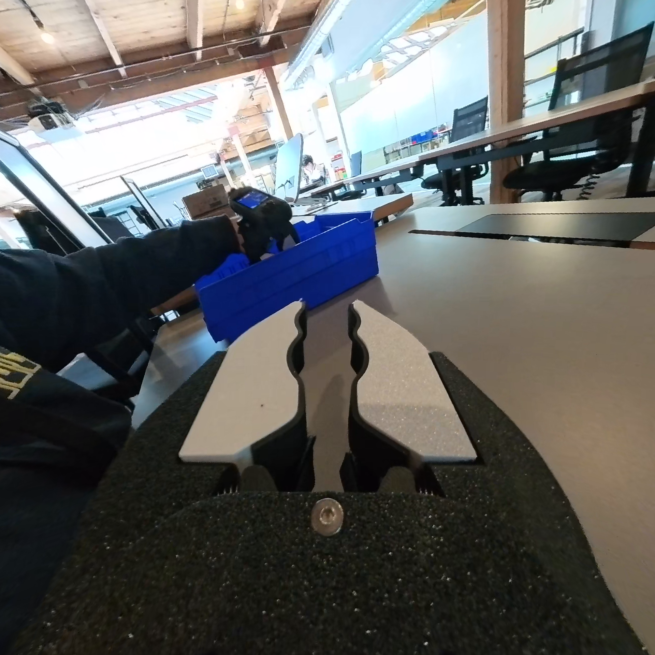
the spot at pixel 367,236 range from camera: 42.7 cm
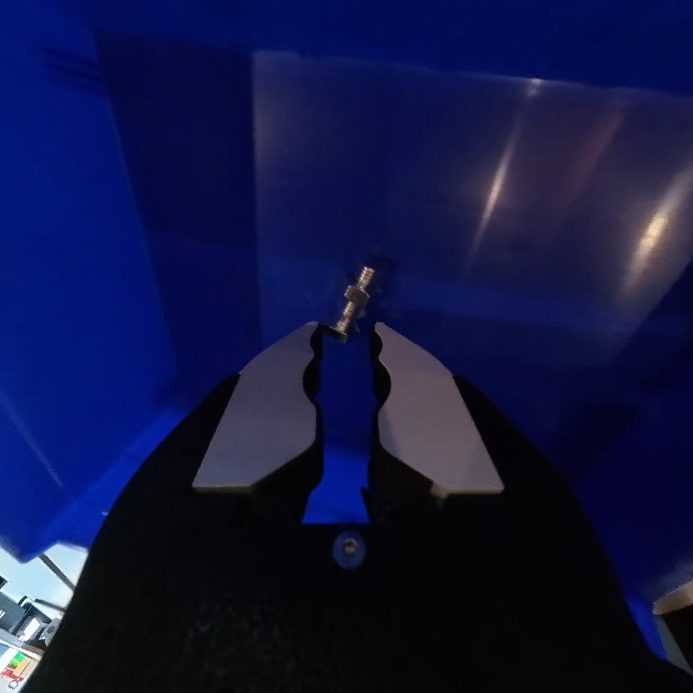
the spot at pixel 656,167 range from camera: 9.7 cm
